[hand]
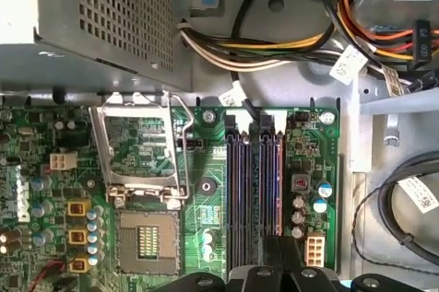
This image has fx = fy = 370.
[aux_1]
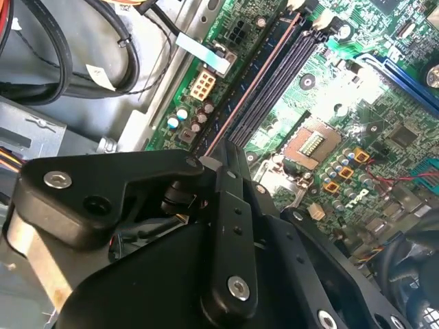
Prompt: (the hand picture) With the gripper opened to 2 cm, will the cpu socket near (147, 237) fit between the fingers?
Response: nope

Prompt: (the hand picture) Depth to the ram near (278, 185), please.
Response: approximately 21.8 cm

